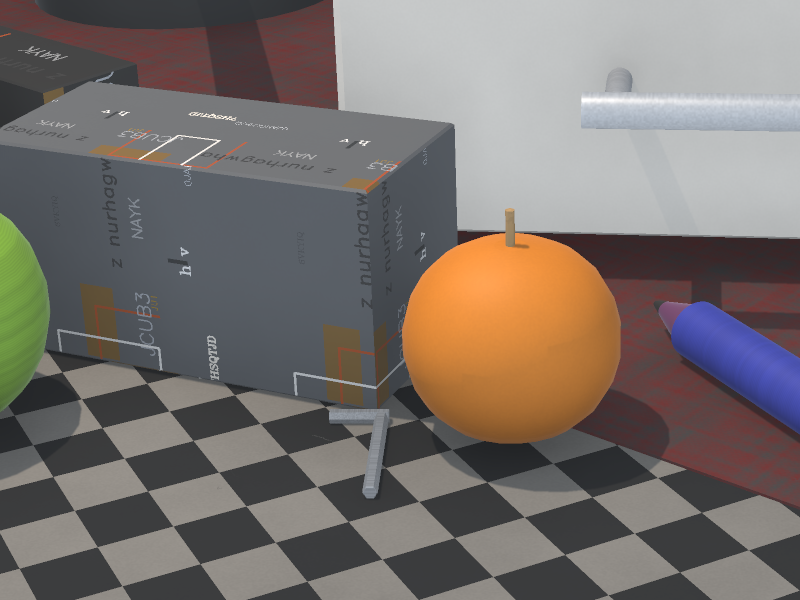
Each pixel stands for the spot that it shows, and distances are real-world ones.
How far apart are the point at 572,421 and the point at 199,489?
101 mm

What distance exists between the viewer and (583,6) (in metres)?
0.558

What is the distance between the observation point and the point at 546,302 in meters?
0.468

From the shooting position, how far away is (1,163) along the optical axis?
0.540 meters

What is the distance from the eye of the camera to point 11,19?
915mm

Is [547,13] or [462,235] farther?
[462,235]

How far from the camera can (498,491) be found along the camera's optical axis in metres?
0.476

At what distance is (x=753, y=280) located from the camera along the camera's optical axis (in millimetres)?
590

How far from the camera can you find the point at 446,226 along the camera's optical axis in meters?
0.544

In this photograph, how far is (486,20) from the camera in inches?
22.21

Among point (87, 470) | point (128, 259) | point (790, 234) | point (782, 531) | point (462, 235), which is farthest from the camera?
point (462, 235)

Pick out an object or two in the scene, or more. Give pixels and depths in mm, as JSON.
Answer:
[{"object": "box", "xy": [231, 234], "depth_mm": 514}]

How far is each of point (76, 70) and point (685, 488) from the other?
335 millimetres

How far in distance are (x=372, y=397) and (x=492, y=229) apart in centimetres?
10.1

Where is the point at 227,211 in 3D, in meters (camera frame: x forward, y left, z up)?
(0.511, 0.049, 0.025)

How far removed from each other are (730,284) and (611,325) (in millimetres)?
120

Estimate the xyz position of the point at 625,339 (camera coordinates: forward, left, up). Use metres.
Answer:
(0.554, -0.069, -0.012)

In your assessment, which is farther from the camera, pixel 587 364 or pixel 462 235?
pixel 462 235
